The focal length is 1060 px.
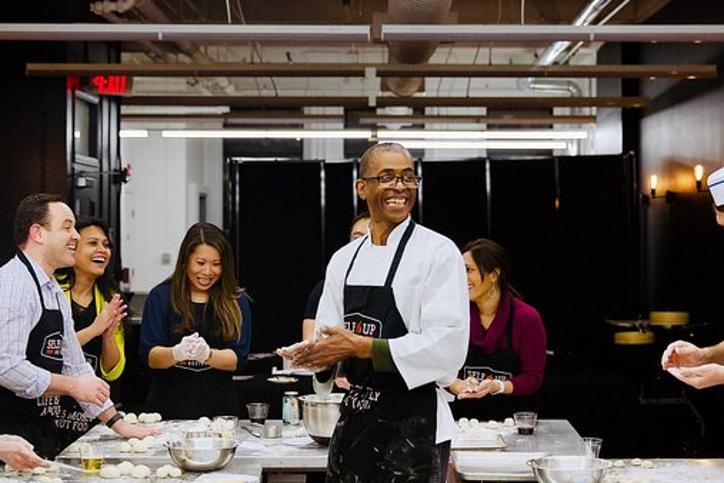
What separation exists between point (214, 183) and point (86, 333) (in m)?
12.9

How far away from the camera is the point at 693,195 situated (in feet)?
31.6

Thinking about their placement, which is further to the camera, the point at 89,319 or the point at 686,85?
the point at 686,85

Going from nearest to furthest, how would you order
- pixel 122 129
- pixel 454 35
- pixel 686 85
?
pixel 454 35 → pixel 686 85 → pixel 122 129

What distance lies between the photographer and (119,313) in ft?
15.6

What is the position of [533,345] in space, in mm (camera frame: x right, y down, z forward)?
(796, 481, 4938)

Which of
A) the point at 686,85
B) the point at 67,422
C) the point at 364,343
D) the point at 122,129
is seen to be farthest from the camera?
the point at 122,129

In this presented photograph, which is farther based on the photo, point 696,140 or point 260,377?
point 696,140

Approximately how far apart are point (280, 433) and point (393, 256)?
3.95 feet

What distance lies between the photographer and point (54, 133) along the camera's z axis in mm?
9108

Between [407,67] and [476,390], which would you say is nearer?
[476,390]

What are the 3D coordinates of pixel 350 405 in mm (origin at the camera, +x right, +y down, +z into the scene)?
(-33, 475, 3093)

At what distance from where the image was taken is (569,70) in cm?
808

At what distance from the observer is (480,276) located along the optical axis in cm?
492

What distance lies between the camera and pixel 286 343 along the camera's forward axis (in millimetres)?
8690

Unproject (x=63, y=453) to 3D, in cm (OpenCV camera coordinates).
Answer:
(-103, 73, 367)

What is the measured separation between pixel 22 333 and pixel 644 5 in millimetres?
8464

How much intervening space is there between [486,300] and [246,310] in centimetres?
112

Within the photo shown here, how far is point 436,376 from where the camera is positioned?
2968 mm

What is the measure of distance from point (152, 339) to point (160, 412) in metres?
0.32

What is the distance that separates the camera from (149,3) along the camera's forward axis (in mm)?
9332

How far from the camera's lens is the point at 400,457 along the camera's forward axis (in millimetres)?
2984

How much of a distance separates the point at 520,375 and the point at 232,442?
73.7 inches
